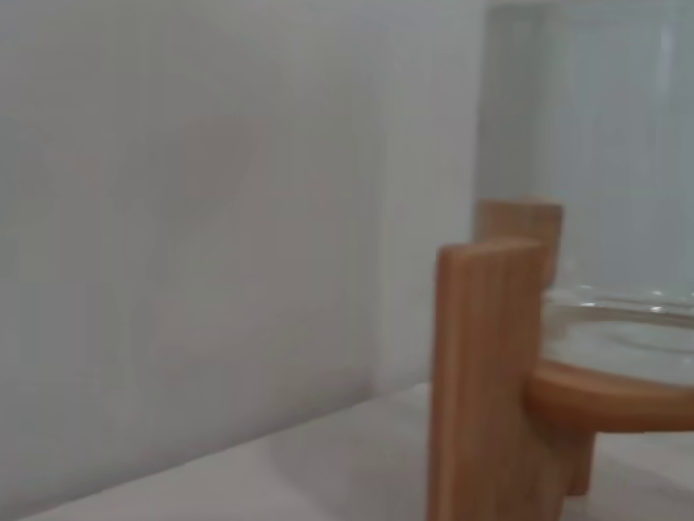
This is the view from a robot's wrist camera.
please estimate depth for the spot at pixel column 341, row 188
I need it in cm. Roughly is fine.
46 cm.
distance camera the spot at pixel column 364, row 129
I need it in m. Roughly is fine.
0.46 m.
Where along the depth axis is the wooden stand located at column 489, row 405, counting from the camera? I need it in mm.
244 mm.
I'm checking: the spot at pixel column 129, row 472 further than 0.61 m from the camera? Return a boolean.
False
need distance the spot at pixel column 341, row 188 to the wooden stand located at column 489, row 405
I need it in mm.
238 mm.
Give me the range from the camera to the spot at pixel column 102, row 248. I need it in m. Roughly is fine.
0.37 m.
